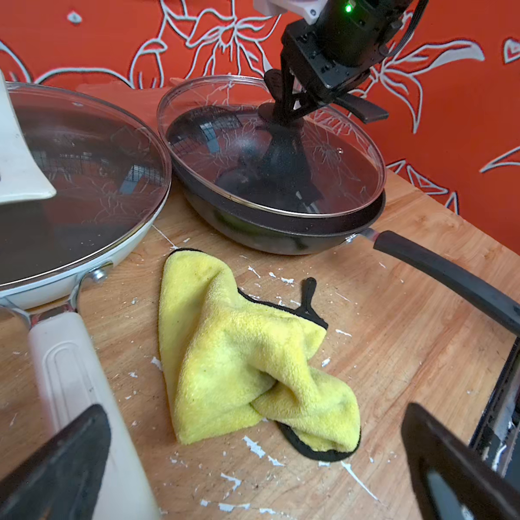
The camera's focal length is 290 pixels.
What lateral offset separates the yellow cloth located at (238,356) from the gripper's fingertips (inches)?
0.4 inches left
How far into the scene is the yellow cloth located at (238,356), counting from the camera (inches)?
about 8.6 inches
How far is the black pan located at (282,232) from where the fingertips are (inches)?
about 8.9 inches
